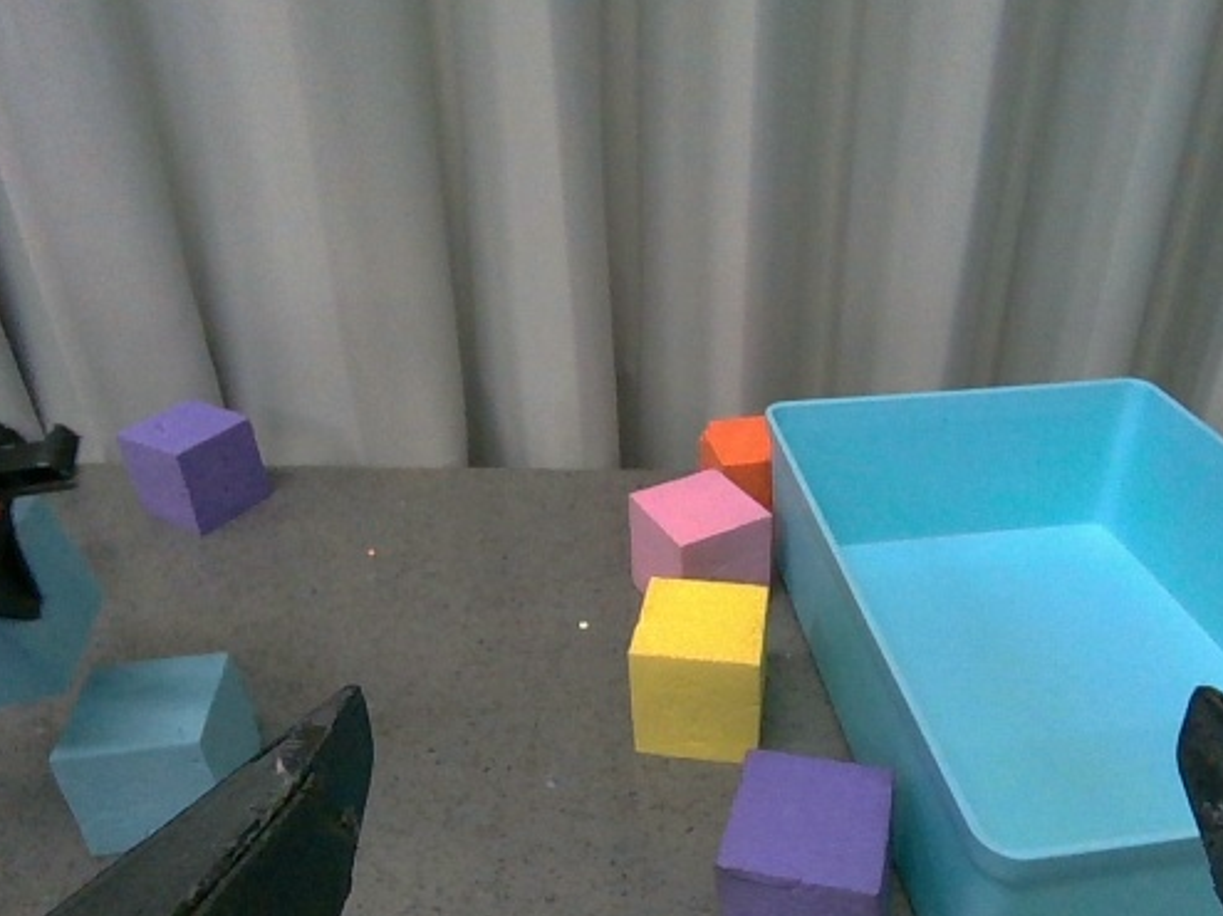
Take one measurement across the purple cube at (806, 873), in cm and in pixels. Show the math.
True span ~ 6.0 cm
Endpoints: (716, 862), (891, 884)
Span in the image = sqrt((891 - 716)**2 + (884 - 862)**2) = 176 px
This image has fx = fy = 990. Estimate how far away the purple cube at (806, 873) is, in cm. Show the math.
Depth = focal length * true span / span in the image = 990 * 6.0 / 176 = 33.8 cm
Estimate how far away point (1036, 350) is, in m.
0.71
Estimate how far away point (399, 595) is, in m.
0.58
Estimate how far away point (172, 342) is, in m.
0.67
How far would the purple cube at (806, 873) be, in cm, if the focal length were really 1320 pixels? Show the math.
Depth = focal length * true span / span in the image = 1320 * 6.0 / 176 = 45.0 cm
